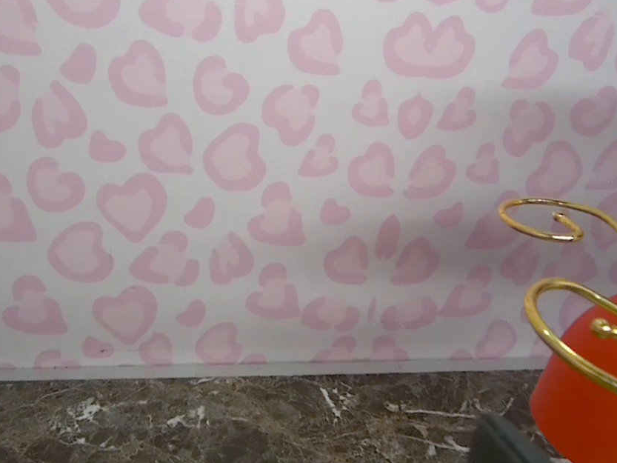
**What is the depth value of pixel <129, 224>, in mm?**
Approx. 522 millimeters

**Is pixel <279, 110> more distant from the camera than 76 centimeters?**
No

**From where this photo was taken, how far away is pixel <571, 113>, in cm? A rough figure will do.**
Approx. 62 centimeters

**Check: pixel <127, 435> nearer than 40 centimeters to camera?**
No

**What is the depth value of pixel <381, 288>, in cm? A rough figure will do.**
Approx. 66 centimeters

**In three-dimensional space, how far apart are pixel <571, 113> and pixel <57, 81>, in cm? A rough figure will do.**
Approx. 57 centimeters

